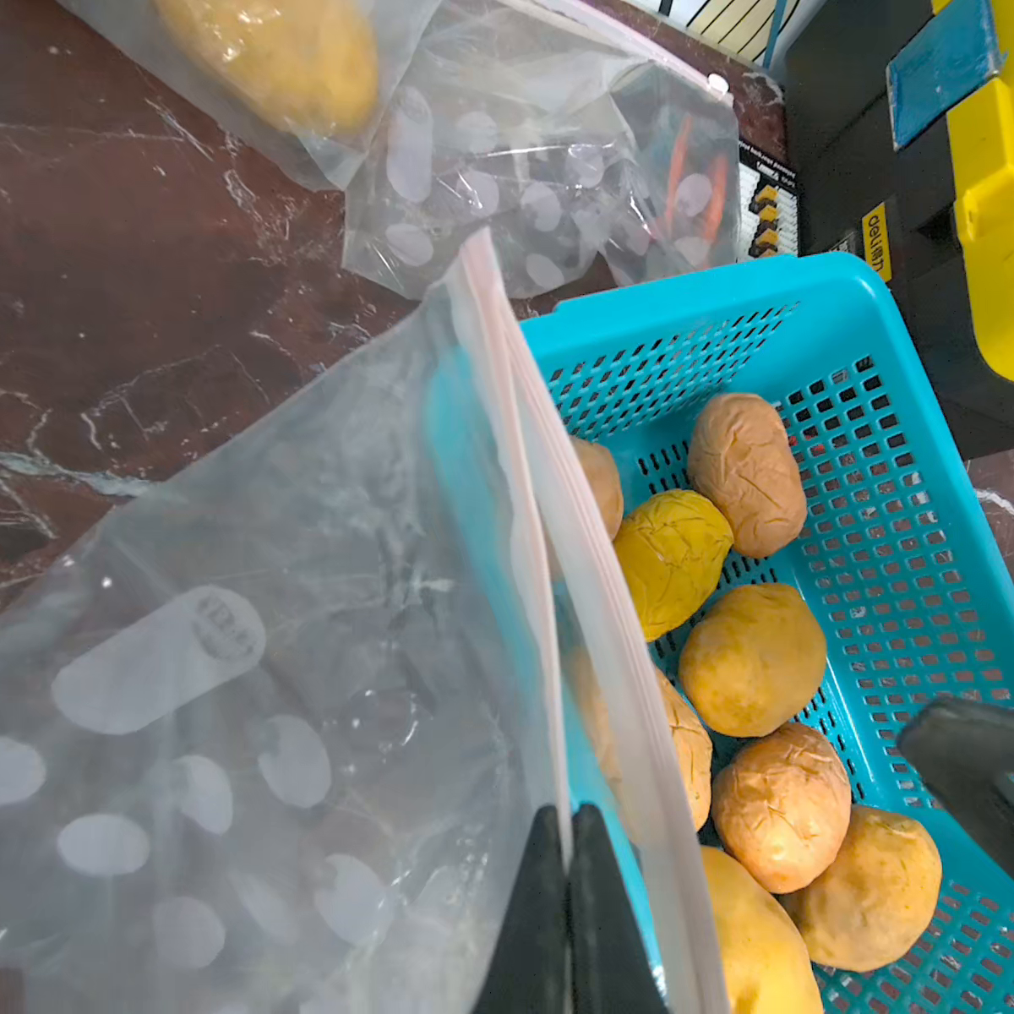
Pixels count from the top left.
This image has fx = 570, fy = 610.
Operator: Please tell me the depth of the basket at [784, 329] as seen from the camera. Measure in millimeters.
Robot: Around 310 mm
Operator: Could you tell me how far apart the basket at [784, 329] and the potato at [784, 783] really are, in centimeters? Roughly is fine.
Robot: Around 22 cm
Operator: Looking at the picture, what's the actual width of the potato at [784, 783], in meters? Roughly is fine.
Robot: Around 0.07 m
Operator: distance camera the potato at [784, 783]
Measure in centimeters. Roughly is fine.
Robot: Around 27 cm
